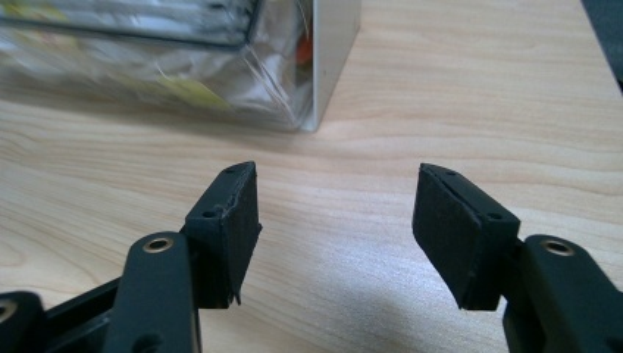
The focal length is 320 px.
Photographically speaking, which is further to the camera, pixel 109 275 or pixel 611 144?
pixel 611 144

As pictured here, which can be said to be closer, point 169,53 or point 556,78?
point 169,53

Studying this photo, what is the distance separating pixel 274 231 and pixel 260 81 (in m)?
0.07

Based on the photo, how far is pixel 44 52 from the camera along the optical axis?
0.516ft

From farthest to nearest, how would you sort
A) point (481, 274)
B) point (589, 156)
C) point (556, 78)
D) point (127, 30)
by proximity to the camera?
1. point (556, 78)
2. point (589, 156)
3. point (127, 30)
4. point (481, 274)

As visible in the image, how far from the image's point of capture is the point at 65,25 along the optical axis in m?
0.13

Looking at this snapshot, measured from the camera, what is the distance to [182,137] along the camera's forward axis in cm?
19.0

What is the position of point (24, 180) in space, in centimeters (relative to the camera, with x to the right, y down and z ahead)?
(-16.2, 0.2, 17.9)

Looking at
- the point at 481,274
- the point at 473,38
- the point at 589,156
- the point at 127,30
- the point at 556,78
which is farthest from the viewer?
the point at 473,38

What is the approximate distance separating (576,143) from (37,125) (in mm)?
320

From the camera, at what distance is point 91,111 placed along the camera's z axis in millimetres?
211

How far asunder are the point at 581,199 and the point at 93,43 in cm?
22.7

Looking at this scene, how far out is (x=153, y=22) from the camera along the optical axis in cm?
13.5

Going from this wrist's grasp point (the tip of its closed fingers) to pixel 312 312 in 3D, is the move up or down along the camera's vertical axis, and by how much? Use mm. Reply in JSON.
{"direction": "down", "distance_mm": 46}

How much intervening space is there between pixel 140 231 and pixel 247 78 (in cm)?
8.9

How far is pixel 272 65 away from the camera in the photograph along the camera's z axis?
0.15 metres

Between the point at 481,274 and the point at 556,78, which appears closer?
the point at 481,274

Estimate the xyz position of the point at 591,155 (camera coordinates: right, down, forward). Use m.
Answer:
(0.142, -0.011, 0.160)

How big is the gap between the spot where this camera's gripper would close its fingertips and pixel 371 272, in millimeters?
41

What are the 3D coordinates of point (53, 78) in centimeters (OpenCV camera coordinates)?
(-16.5, -6.3, 20.3)

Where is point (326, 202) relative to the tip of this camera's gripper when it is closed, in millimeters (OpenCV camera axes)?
(-1, 6, 42)

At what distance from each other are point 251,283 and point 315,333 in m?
0.03

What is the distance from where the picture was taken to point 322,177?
164 millimetres

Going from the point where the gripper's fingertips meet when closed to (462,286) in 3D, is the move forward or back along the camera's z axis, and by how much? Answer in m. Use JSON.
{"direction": "back", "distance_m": 0.035}

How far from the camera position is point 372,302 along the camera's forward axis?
12.4 centimetres

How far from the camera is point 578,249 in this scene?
0.216 ft

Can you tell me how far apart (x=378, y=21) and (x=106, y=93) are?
206mm
